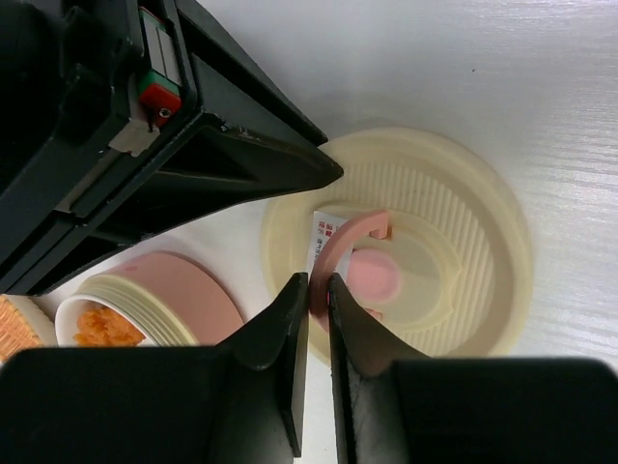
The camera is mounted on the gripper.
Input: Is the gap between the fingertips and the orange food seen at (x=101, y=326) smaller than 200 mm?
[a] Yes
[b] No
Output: [a]
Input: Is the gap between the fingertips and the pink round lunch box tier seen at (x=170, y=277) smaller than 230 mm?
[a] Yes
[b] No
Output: [a]
